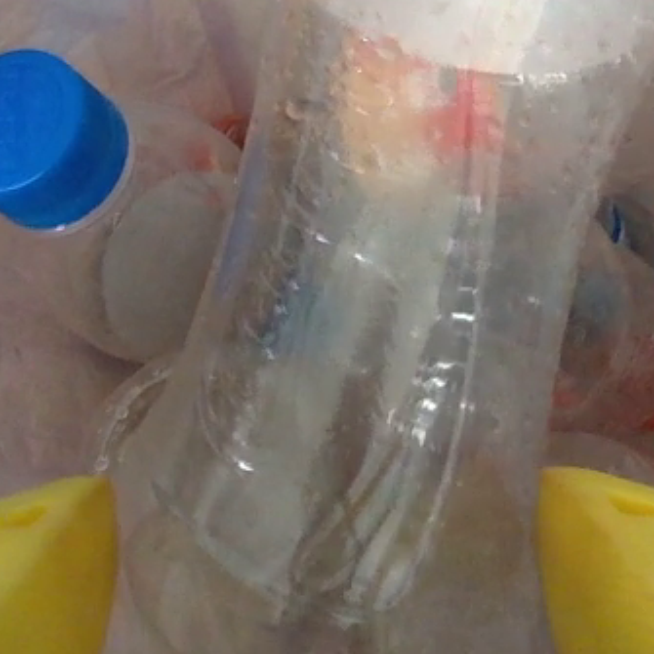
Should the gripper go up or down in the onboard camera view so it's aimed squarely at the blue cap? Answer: up
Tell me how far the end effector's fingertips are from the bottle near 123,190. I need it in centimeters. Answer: 7.8cm
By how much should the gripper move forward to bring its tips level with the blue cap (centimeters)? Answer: 5.6cm
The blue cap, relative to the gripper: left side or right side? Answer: left
